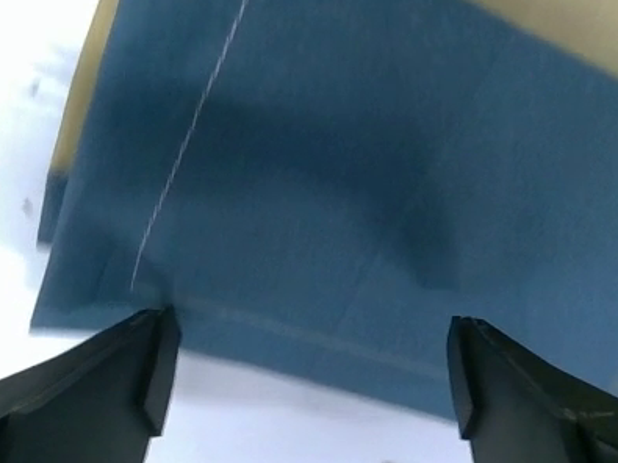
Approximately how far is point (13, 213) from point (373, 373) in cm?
10.2

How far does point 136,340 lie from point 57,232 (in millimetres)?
34

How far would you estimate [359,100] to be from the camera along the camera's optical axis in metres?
0.13

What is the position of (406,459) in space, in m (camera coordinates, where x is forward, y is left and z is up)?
(0.200, -0.032, -0.076)

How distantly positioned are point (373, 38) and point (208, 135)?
3.9 centimetres

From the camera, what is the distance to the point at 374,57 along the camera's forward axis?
0.403ft

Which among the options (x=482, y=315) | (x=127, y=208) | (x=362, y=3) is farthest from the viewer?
(x=482, y=315)

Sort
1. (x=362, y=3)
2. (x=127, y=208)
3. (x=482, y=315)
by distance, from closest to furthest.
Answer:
(x=362, y=3) → (x=127, y=208) → (x=482, y=315)

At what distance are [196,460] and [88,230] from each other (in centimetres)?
9.2

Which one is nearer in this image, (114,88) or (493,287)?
(114,88)

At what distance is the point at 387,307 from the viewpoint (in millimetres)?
160

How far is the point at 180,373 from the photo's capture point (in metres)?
0.17

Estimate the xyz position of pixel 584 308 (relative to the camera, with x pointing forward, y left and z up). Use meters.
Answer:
(0.163, -0.075, -0.021)

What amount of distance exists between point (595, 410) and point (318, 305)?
8.4cm

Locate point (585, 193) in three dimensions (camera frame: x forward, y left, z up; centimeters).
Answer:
(14.2, -6.5, 0.9)

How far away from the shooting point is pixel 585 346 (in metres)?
0.17

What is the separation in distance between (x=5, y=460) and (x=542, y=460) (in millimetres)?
74

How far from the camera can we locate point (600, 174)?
0.14 metres

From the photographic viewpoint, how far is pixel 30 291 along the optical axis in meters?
0.15

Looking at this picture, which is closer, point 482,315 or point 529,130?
point 529,130

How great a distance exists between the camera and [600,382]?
18.0 centimetres

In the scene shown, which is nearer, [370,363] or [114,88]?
[114,88]

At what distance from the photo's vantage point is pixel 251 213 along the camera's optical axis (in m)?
0.14
